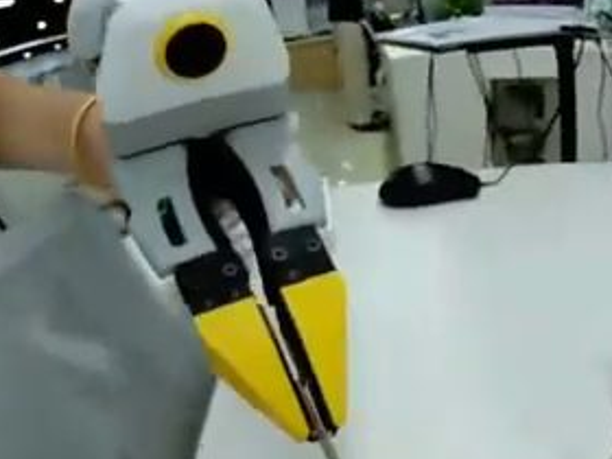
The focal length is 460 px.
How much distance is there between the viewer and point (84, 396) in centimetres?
24.1

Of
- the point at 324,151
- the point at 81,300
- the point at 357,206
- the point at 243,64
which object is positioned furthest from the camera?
the point at 324,151

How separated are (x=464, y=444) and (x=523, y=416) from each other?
38 mm

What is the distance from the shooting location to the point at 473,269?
352mm

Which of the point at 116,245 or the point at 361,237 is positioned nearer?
the point at 116,245

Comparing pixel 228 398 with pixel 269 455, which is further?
pixel 228 398

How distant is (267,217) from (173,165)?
4.6cm

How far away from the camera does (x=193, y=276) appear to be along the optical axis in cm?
14.5

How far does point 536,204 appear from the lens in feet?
1.416

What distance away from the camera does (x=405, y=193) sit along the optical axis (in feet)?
1.541

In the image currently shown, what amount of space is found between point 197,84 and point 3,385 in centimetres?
18.4

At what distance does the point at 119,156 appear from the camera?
17.5 cm

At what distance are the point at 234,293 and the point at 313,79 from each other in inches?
188.71

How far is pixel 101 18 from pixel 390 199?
366 mm

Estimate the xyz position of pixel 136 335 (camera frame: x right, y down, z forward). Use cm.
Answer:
(-11.3, 6.7, 28.8)

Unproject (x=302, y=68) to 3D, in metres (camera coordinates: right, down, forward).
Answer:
(-0.046, -1.697, 4.671)

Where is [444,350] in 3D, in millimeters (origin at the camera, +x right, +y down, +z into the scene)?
(88, 75, 276)

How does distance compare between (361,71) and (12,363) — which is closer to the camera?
(12,363)

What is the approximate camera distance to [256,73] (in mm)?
171

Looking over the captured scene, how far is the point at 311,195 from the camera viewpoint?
17.0cm

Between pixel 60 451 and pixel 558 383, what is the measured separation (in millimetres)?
291

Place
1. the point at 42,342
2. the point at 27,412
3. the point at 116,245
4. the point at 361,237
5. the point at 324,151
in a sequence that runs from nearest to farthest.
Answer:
1. the point at 27,412
2. the point at 42,342
3. the point at 116,245
4. the point at 361,237
5. the point at 324,151

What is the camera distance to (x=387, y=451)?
0.216 metres
